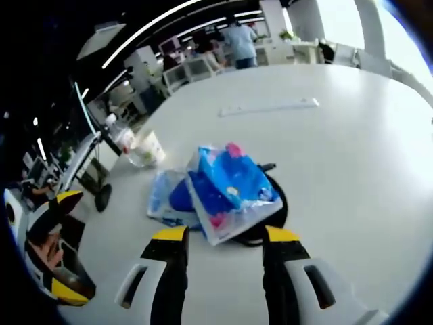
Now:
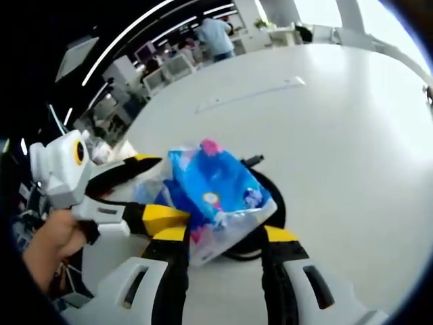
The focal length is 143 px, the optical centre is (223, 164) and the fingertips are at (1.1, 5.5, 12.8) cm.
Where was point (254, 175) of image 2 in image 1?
[267, 178]
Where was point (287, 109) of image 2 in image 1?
[300, 126]
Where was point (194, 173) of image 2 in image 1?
[219, 169]
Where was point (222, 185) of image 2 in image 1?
[242, 182]
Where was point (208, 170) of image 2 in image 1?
[230, 169]
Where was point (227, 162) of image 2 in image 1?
[247, 165]
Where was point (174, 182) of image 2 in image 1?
[199, 174]
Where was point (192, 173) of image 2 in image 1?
[217, 169]
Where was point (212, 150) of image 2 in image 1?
[235, 153]
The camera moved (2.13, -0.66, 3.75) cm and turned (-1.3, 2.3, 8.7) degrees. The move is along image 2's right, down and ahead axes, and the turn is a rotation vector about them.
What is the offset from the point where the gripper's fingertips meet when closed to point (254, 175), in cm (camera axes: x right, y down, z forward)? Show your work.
Same point in image 1: (267, 178)
Lens distortion: small
Corrected for the turn = (267, 178) rotated by (1.3, -2.3, -8.7) degrees = (262, 168)
Parallax in x = 262 - 254 = 8 px, too small to triangulate
Depth by eye: about 17.6 cm
Right of the camera = (x - centre x) * depth / focal length = (254 - 223) * 17.6 / 143 = 3.8 cm
Down from the camera = (y - centre y) * depth / focal length = (175 - 164) * 17.6 / 143 = 1.4 cm
From the fingertips = (right, down, depth) - fingertips = (3.8, 1.4, 17.6) - (1.1, 5.5, 12.8) = (2.7, -4.1, 4.8) cm
Would the fingertips close on that exact spot? no
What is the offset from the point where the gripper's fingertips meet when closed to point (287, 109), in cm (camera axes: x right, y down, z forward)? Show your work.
Same point in image 1: (300, 126)
Lens distortion: too large to triangulate
Depth by eye: about 24.4 cm
Right of the camera: about 12.4 cm
Down from the camera: about -10.8 cm
From the fingertips = (right, down, depth) - fingertips = (12.4, -10.8, 24.4) - (1.1, 5.5, 12.8) = (11.3, -16.3, 11.6) cm
Would the fingertips close on that exact spot? no
